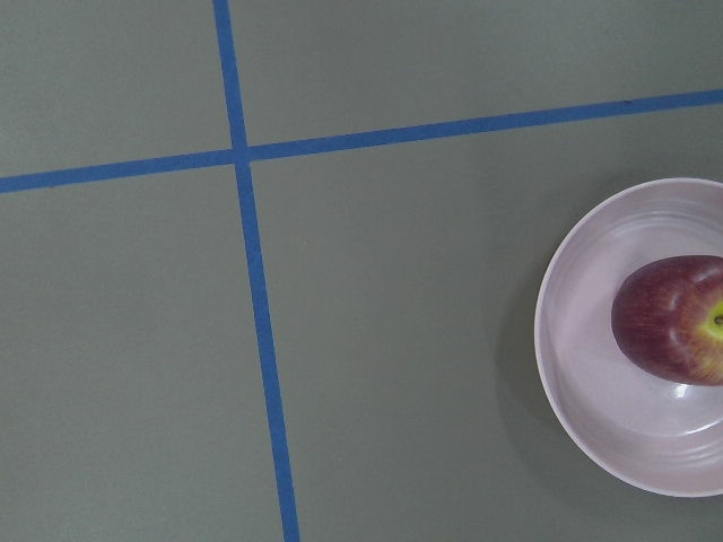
How far does the camera sit from the spot at (323, 211) (inches)? Tell me briefly. Depth: 13.7 inches.
Determine whether the spot at (337, 201) is located at a distance greater than 20 inches from the camera. No
Say how far the spot at (141, 437) is from the spot at (337, 201). Report lengths in inches. Tell me briefly. Estimated: 7.8 inches.
The spot at (141, 437) is how far from the camera (inches)? Tell me briefly. About 13.3 inches.
Depth order question: does the spot at (707, 419) come after the spot at (713, 276) going away from the camera? Yes
